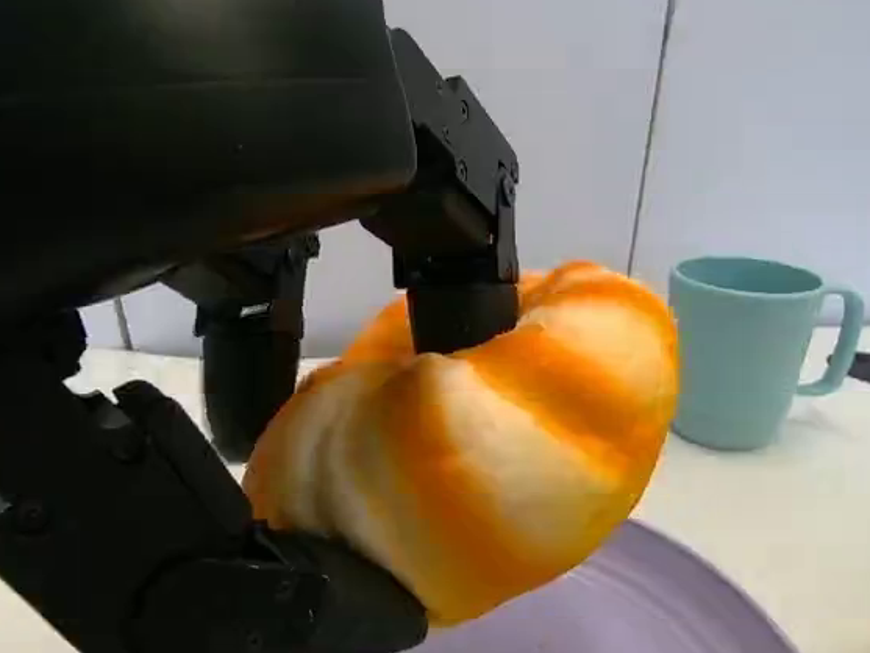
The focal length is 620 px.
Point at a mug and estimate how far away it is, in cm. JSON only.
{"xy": [745, 352], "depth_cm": 33.4}
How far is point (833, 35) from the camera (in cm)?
41.7
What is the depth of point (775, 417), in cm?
35.5
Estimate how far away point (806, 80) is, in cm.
43.0
